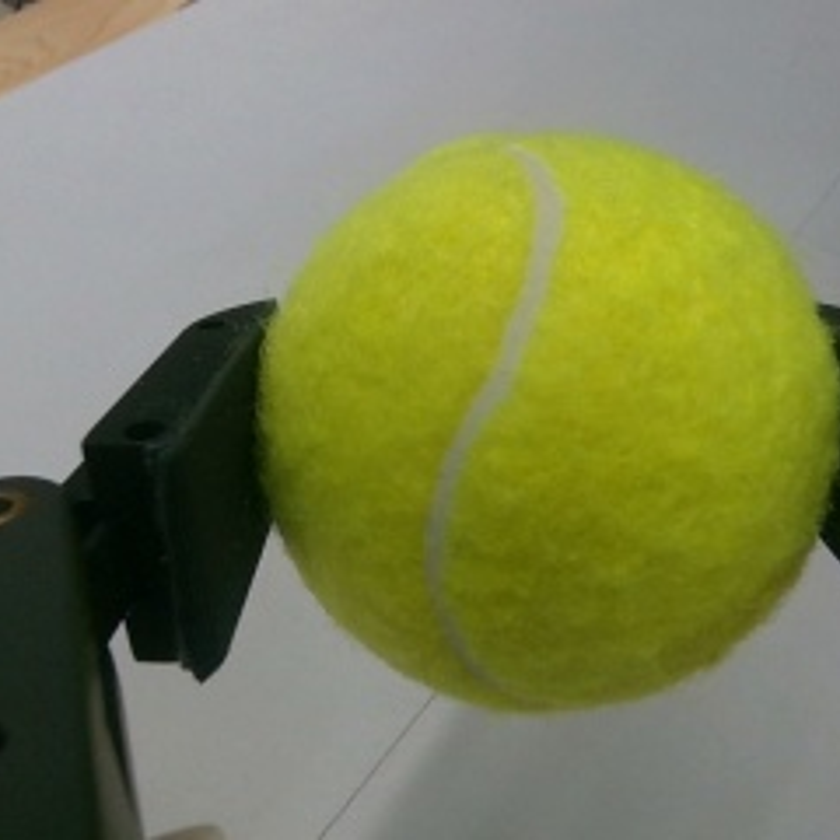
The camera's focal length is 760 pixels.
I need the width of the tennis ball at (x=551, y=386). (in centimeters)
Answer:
Looks like 6.8 cm.
